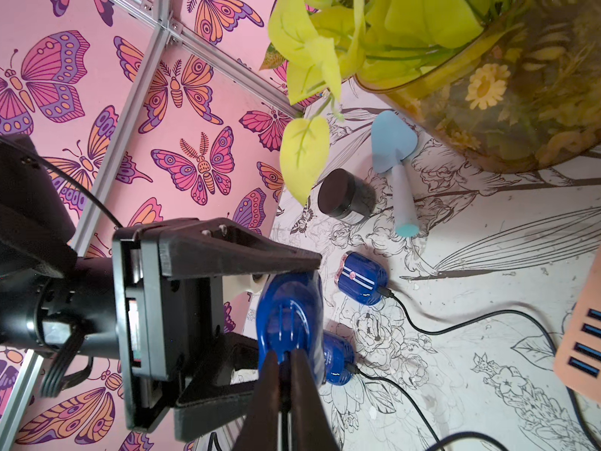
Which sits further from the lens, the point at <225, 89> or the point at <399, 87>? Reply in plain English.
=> When the point at <399, 87> and the point at <225, 89> are compared by camera distance, the farther is the point at <225, 89>.
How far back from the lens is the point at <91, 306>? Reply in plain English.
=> From where the picture was taken, the point at <91, 306> is about 5.3 inches away.
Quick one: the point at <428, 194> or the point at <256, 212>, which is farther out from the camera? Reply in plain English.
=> When the point at <256, 212> and the point at <428, 194> are compared by camera distance, the farther is the point at <256, 212>.
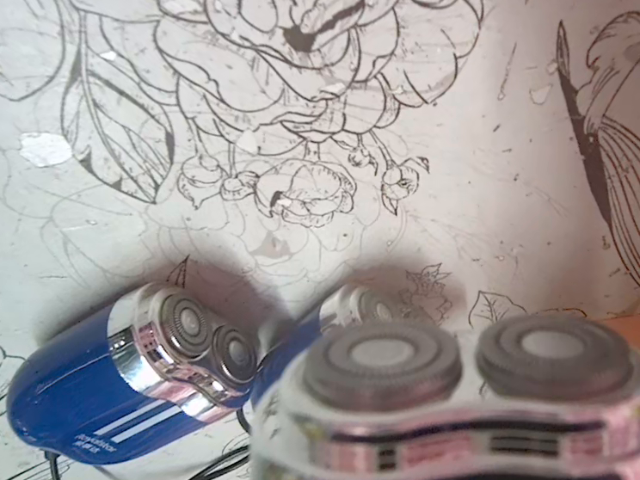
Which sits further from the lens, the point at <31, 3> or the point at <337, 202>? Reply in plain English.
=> When the point at <337, 202> and the point at <31, 3> are compared by camera distance, the farther is the point at <337, 202>.
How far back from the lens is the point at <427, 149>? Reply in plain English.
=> From where the picture was taken, the point at <427, 149> is about 7.4 inches away.
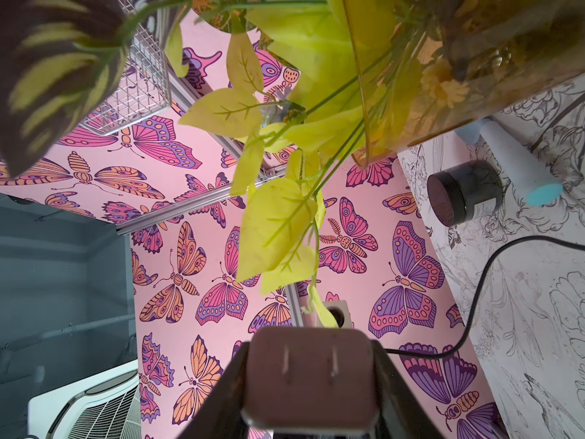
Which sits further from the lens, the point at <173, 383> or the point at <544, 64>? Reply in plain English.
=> When the point at <544, 64> and the point at <173, 383> are compared by camera distance, the farther is the point at <173, 383>.
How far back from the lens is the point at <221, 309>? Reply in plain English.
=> From where the picture was taken, the point at <221, 309> is about 31.1 inches away.
